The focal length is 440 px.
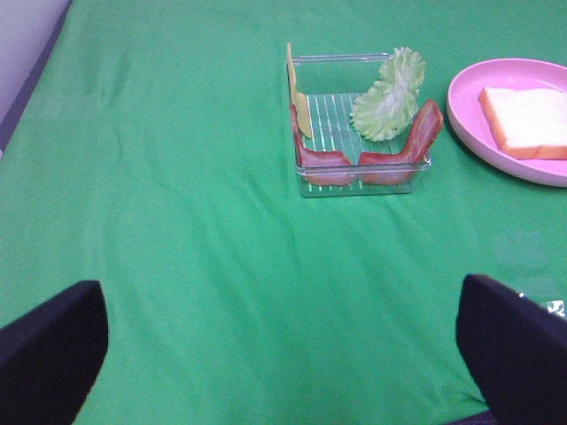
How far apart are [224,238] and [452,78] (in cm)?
38.6

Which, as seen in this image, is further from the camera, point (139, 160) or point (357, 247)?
point (139, 160)

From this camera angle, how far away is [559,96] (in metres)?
0.52

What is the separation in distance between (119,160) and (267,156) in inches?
6.60

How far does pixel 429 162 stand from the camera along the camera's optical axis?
16.93 inches

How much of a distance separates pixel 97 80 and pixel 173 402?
43.5 centimetres

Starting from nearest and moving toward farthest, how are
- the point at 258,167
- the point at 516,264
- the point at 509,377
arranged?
the point at 509,377, the point at 516,264, the point at 258,167

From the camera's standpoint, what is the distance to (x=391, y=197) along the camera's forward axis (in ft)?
1.52

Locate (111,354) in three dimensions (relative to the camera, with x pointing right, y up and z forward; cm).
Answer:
(-13.8, -13.0, 35.6)

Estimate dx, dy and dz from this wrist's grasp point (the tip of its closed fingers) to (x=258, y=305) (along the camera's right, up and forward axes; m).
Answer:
(-0.021, -0.067, 0.262)

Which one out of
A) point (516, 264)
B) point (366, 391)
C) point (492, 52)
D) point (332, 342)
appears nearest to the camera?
point (366, 391)

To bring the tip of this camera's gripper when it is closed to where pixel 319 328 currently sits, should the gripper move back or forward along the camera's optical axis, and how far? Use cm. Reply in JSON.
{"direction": "forward", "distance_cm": 24.9}

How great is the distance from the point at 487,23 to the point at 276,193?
472mm

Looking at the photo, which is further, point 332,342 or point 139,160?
point 139,160

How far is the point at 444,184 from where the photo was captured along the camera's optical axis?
47.3cm

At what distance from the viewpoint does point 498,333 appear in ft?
0.34

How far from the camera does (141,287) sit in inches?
15.51

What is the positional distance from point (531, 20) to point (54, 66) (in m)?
0.71

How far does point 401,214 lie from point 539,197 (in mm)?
150

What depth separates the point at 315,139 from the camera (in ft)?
1.70

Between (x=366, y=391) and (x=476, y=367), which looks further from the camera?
(x=366, y=391)

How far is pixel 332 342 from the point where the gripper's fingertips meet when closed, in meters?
0.26

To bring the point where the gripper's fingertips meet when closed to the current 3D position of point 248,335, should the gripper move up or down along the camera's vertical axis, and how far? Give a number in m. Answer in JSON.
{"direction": "down", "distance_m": 0.087}

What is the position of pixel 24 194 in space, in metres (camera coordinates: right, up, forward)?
(-0.270, -0.001, 0.463)

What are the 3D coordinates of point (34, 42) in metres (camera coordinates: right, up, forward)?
(-0.369, 0.225, 0.660)

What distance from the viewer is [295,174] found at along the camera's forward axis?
0.48 metres

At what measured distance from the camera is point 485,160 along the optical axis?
48.1 cm
